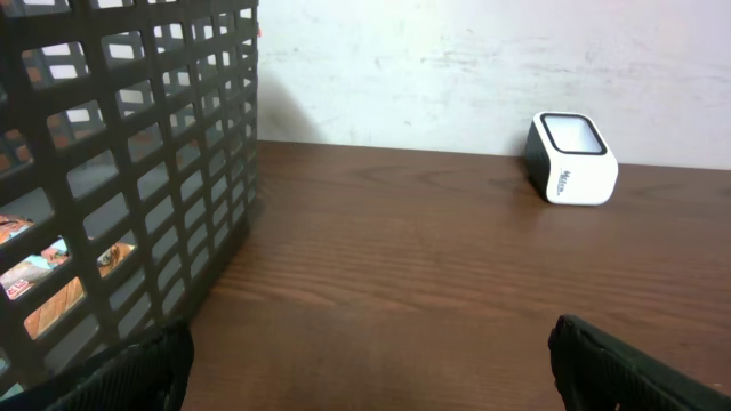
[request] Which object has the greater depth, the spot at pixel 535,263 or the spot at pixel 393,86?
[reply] spot at pixel 393,86
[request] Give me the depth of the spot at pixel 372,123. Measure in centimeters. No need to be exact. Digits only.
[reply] 59
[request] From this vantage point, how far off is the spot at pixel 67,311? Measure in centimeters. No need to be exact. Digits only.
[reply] 16
